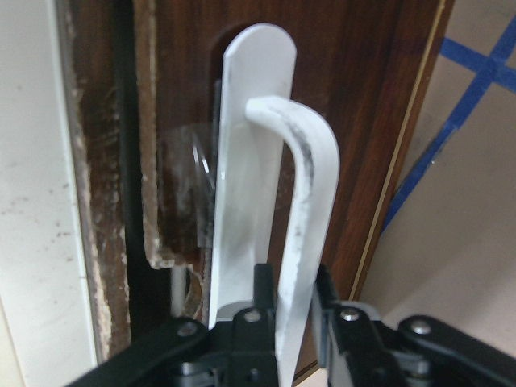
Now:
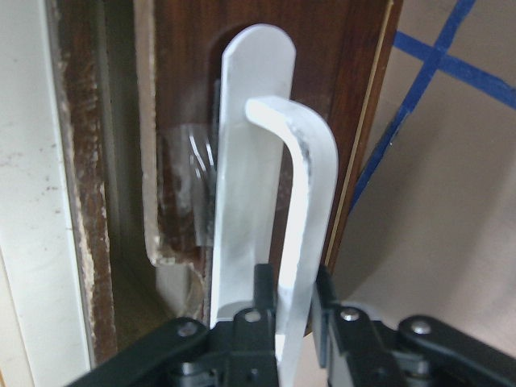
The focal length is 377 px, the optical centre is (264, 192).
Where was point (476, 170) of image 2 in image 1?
out of view
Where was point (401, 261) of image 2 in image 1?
[439, 289]
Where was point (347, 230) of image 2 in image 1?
[377, 252]
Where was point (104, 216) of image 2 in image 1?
[124, 263]
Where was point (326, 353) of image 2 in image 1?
on the gripper
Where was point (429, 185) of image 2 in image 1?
[476, 210]
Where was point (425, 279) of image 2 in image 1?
[467, 310]
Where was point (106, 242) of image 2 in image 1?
[125, 290]
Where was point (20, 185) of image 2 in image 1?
[26, 234]
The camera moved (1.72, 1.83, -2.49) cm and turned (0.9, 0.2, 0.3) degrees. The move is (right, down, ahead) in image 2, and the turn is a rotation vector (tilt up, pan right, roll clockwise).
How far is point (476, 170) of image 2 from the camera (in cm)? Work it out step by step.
Match in image 1: out of view, so can't triangulate
Depth by eye ≈ 22.9 cm
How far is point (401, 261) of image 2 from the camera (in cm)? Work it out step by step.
Match in image 1: (439, 289)
Lens distortion: small
Corrected for the turn = (439, 289) rotated by (-0.9, -0.2, -0.3) degrees = (439, 294)
Parallax in x = 439 − 401 = 38 px
Pixels from centre = 439 − 264 = 175 px
Depth = (focal length × move right − pixels from centre × move ahead) ÷ parallax = (377 × 1.72 − 175 × (-2.49)) ÷ 38 = (648.44 − (-435.75)) ÷ 38 = 1084.19 ÷ 38 = 28.5 cm
